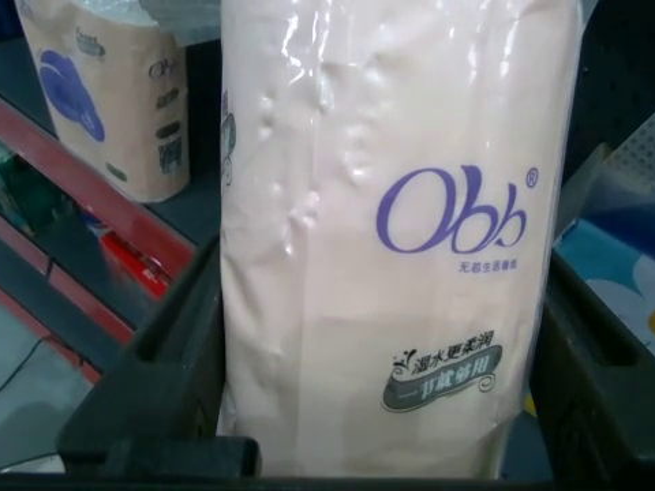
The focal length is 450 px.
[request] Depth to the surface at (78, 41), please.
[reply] 34 centimetres from the camera.
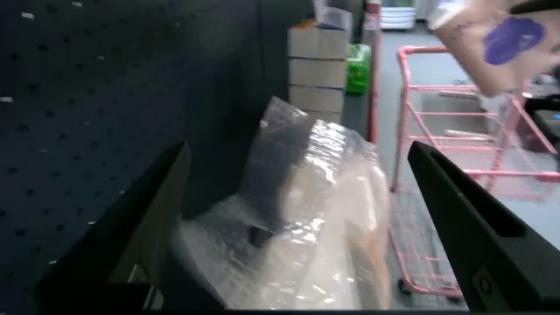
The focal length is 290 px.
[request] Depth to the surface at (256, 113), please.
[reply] 68 centimetres from the camera.
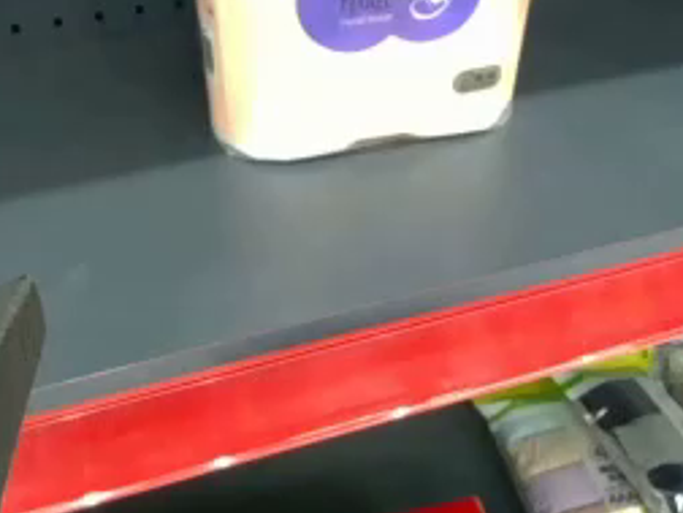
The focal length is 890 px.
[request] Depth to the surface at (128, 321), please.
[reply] 34 centimetres from the camera.
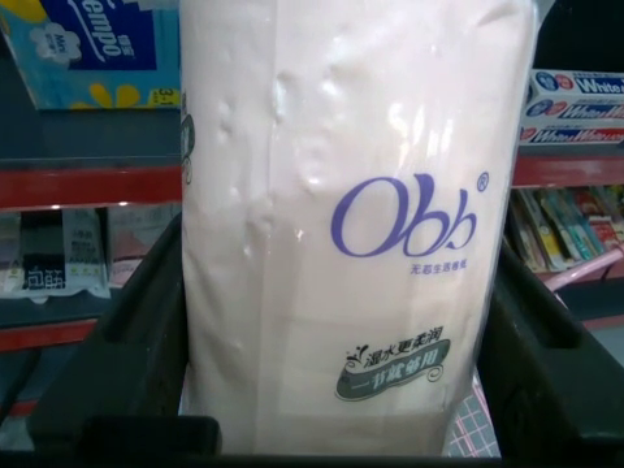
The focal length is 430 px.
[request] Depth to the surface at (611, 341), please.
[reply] 143 centimetres from the camera.
